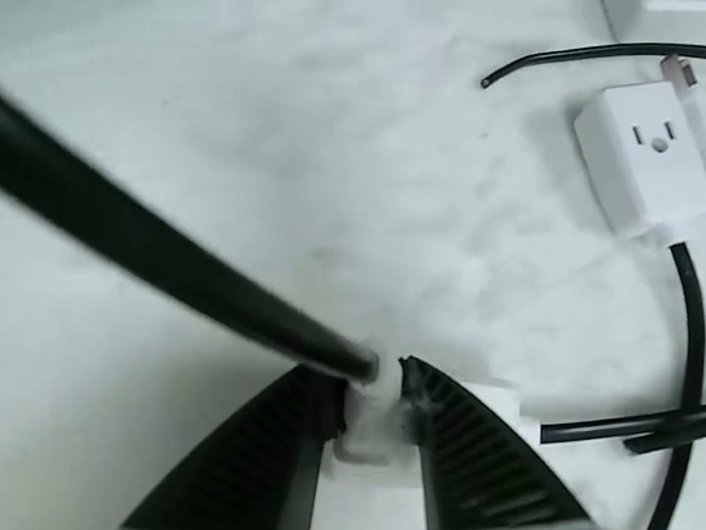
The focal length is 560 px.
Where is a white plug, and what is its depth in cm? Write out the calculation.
Position in the image: (642, 155)
Opposite edges: (619, 87), (671, 243)
Size in the image = sqrt((671 - 619)^2 + (243 - 87)^2) = 164 px
True size ≈ 5.3 cm
Depth = focal length * true size / size in the image = 560 * 5.3 / 164 = 18.1 cm
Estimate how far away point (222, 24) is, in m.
0.184
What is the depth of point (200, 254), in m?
0.065
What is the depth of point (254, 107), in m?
0.177
